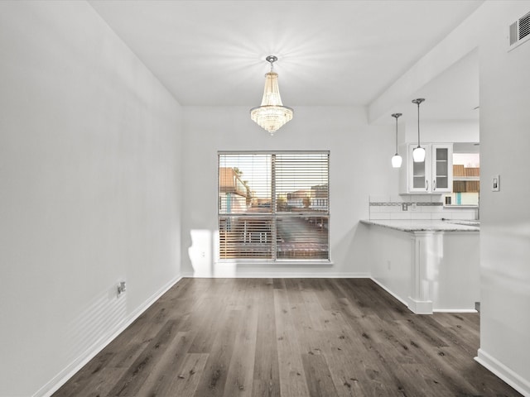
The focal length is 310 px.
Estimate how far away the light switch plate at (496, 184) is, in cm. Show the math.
Edge pixels: (495, 175), (495, 191)
True span ≈ 11.9 cm
Span in pixels = 191 - 175 = 16 px
Depth = focal length × true span / span in pixels = 310 × 11.9 / 16 = 230.6 cm
